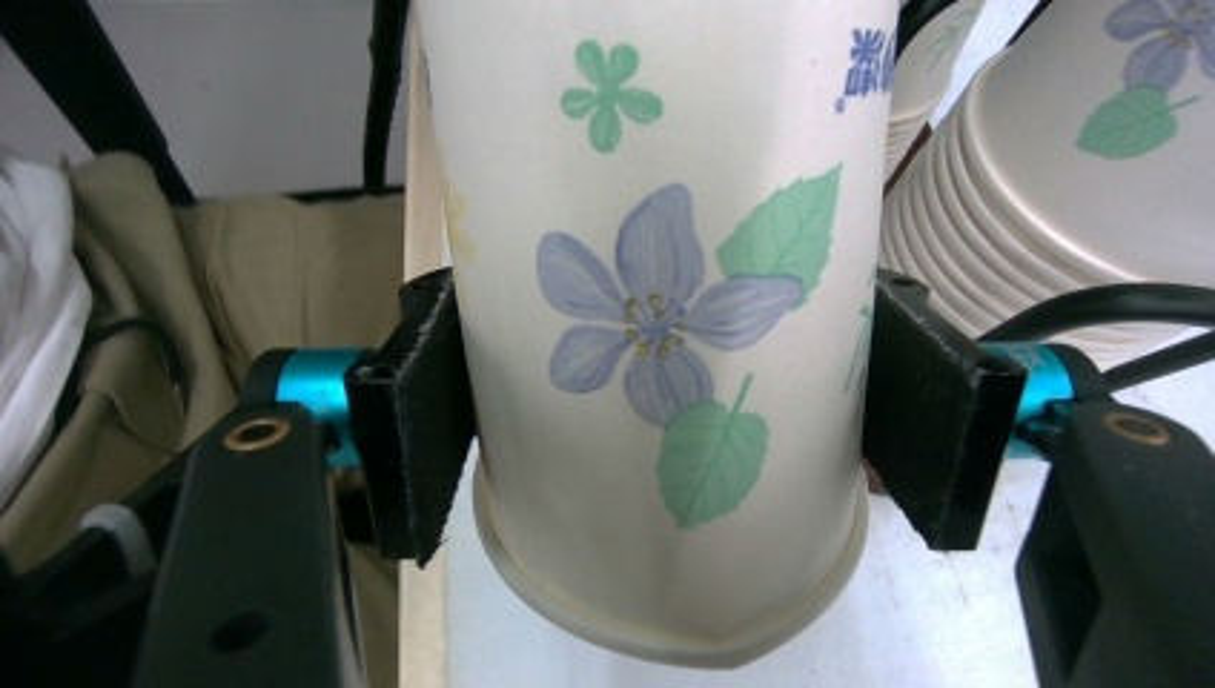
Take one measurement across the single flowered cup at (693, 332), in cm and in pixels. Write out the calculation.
Real size: about 5.5 cm
Edge pixels: (465, 332), (866, 332)
Size in pixels = 866 - 465 = 401 px
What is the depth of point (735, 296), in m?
0.07
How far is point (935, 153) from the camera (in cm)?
14.9
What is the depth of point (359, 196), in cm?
39.8
